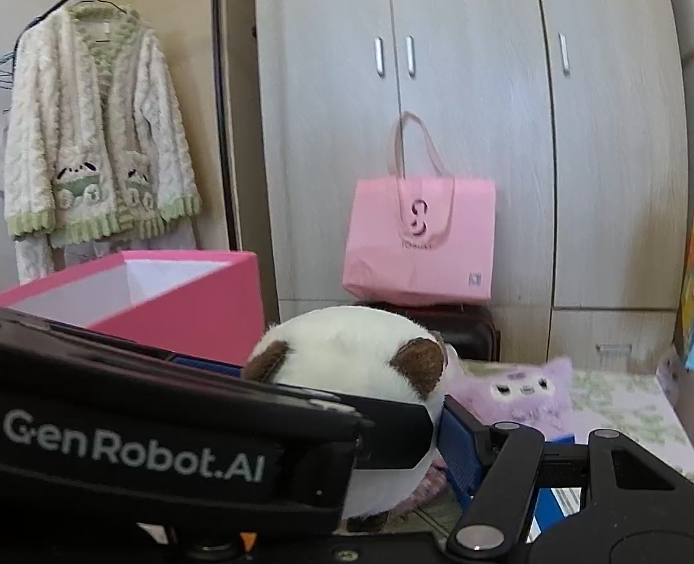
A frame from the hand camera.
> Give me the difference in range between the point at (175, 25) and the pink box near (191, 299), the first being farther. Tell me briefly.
It's 83.9 cm deeper.
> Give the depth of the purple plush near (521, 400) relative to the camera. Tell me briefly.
Looks like 28.9 cm.
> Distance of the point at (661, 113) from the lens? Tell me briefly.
The camera is 81.0 cm from the point at (661, 113).
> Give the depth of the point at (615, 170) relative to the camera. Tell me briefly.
88.3 cm.
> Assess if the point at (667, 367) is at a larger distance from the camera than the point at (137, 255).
Yes
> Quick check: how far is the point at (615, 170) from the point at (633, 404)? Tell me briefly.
I get 75.7 cm.
